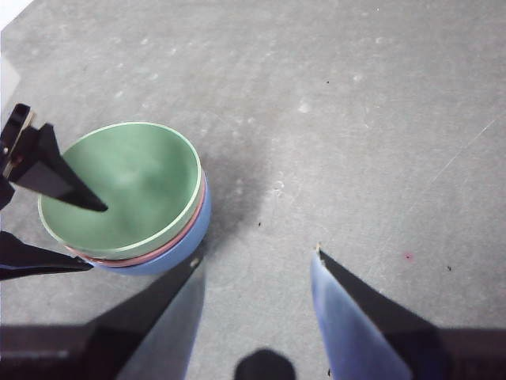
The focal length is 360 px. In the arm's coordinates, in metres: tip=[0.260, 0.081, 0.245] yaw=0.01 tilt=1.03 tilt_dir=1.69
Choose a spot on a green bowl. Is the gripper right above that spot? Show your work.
Green bowl: at (141, 166)
Going straight down, the gripper lands at: (302, 375)
Error right in the picture ≈ -0.166 m
Error up in the picture ≈ 0.208 m
Picture right, in the arm's axes = (cos(yaw), sin(yaw)) = (cos(0.01), sin(0.01)) = (1.000, 0.010)
Picture up, in the arm's axes = (-sin(yaw), cos(yaw)) = (-0.010, 1.000)
Move = error right × picture right + error up × picture up = -0.166 × (1.000, 0.010) + 0.208 × (-0.010, 1.000) = (-0.168, 0.206) m
Target = tip + move = (0.260, 0.081) + (-0.168, 0.206) = (0.092, 0.287) m
Distance to move = √((-0.168)² + 0.206²) = 0.266 m
Lined up (within 0.02 m)? 0.266 ≥ 0.02, so no
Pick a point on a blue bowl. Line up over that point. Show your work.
Blue bowl: at (168, 260)
Going straight down, the gripper lands at: (302, 375)
Error right in the picture ≈ -0.119 m
Error up in the picture ≈ 0.092 m
Picture right, in the arm's axes = (cos(yaw), sin(yaw)) = (cos(0.01), sin(0.01)) = (1.000, 0.010)
Picture up, in the arm's axes = (-sin(yaw), cos(yaw)) = (-0.010, 1.000)
Move = error right × picture right + error up × picture up = -0.119 × (1.000, 0.010) + 0.092 × (-0.010, 1.000) = (-0.120, 0.091) m
Target = tip + move = (0.260, 0.081) + (-0.120, 0.091) = (0.140, 0.172) m
Distance to move = √((-0.120)² + 0.091²) = 0.151 m
Lined up to begin with (within 0.02 m)? 0.151 ≥ 0.02, so no
